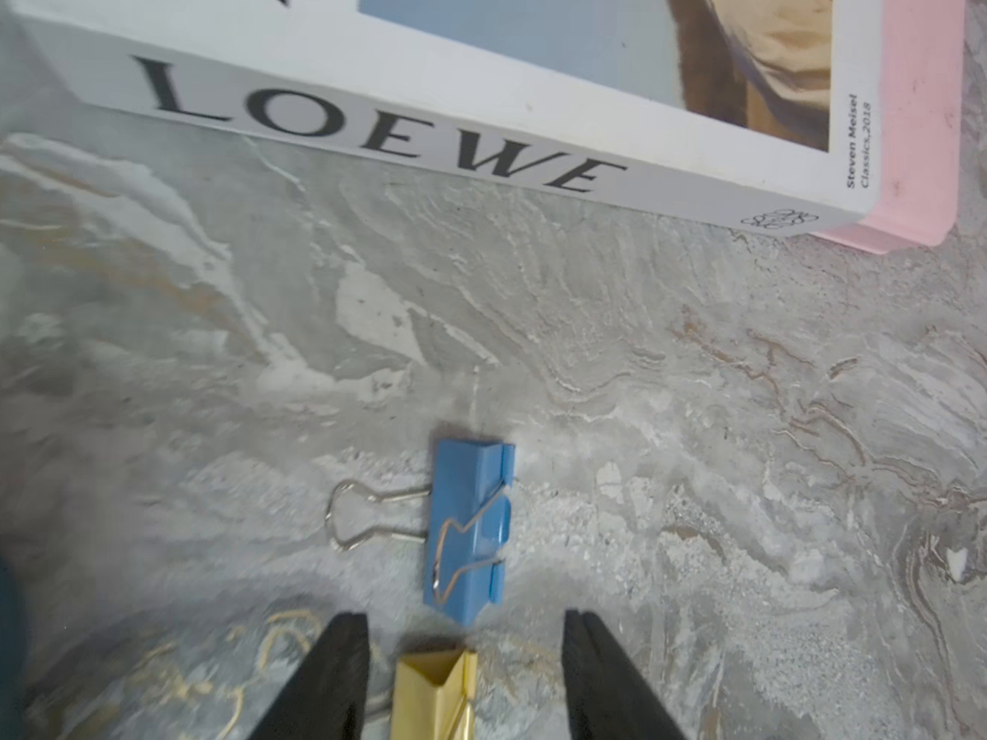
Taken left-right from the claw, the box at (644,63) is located 5 cm right.
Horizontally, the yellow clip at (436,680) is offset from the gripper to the left.
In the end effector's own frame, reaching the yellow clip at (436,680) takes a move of 1 cm left, 7 cm down and 3 cm forward.
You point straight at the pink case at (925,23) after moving 21 cm right and 11 cm up.
